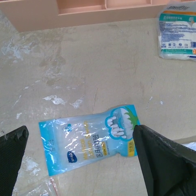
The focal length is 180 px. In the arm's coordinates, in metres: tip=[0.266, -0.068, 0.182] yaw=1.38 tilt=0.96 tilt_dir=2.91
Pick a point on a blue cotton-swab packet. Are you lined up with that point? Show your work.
Blue cotton-swab packet: at (89, 139)
Going straight down, the gripper lands at: (83, 125)
Error right in the picture ≈ 0.010 m
Error up in the picture ≈ -0.022 m
Picture right, in the arm's axes = (cos(yaw), sin(yaw)) = (cos(1.38), sin(1.38)) = (0.190, 0.982)
Picture up, in the arm's axes = (-sin(yaw), cos(yaw)) = (-0.982, 0.190)
Move = error right · picture right + error up · picture up = 0.010 · (0.190, 0.982) + (-0.022) · (-0.982, 0.190) = (0.024, 0.006) m
New position = tip + move = (0.266, -0.068) + (0.024, 0.006) = (0.290, -0.062) m
Length of the move = √(0.024² + 0.006²) = 0.025 m
Lined up (within 0.02 m)? 0.025 ≥ 0.02, so no
